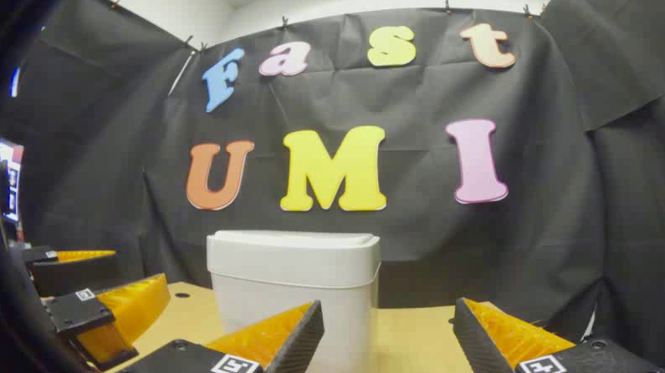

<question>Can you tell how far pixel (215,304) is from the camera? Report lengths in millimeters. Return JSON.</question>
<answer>{"value_mm": 728}</answer>
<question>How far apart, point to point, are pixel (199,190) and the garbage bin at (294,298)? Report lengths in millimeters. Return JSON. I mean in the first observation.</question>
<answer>{"value_mm": 909}</answer>
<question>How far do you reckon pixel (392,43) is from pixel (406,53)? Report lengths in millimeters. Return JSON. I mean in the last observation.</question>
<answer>{"value_mm": 88}</answer>
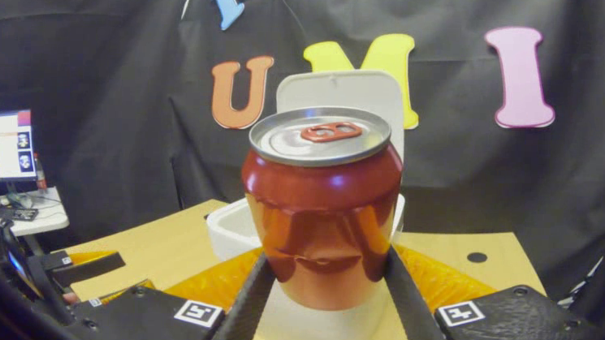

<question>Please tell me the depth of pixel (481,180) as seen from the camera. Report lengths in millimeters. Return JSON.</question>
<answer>{"value_mm": 556}</answer>
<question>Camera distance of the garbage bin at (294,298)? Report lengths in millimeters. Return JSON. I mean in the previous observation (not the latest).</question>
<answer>{"value_mm": 257}</answer>
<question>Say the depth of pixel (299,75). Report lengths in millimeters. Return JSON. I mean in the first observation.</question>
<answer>{"value_mm": 983}</answer>
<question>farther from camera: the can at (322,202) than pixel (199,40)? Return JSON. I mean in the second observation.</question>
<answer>{"value": false}</answer>
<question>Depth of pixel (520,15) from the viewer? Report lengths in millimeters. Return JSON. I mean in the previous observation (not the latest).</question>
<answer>{"value_mm": 702}</answer>
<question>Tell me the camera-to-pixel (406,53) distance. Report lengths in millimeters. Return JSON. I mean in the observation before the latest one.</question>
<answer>{"value_mm": 880}</answer>
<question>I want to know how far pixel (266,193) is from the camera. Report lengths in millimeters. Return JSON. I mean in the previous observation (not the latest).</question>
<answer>{"value_mm": 913}</answer>
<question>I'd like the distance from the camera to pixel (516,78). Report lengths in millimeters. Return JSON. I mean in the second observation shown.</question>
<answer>{"value_mm": 429}</answer>
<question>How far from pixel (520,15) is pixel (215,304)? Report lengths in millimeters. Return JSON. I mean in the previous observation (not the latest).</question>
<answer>{"value_mm": 1719}</answer>
